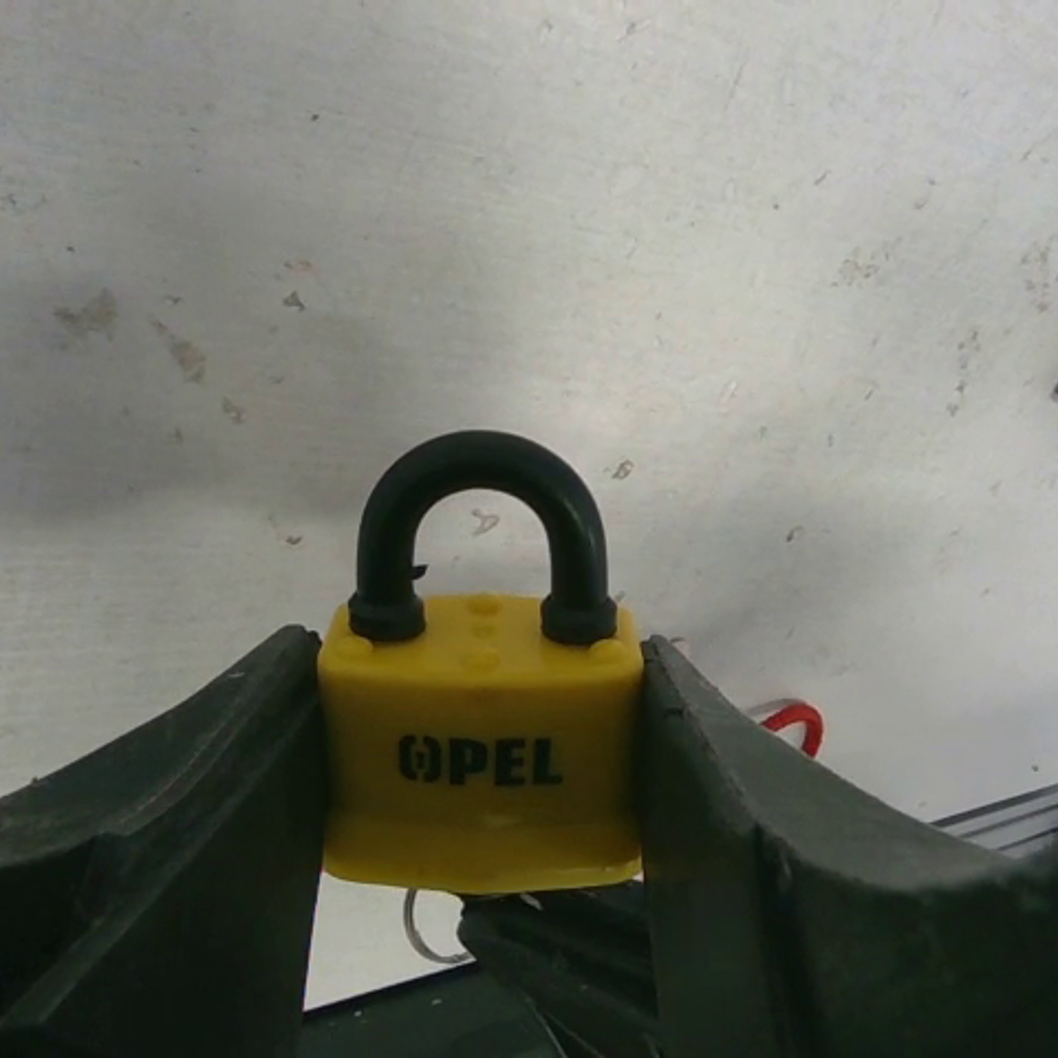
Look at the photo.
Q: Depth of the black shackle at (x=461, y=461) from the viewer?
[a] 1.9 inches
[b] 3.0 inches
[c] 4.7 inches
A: c
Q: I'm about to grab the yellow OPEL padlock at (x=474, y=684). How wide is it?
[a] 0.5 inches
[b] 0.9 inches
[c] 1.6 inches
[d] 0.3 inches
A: c
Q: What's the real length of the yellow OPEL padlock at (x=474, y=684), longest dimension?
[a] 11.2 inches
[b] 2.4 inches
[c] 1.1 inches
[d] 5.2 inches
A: b
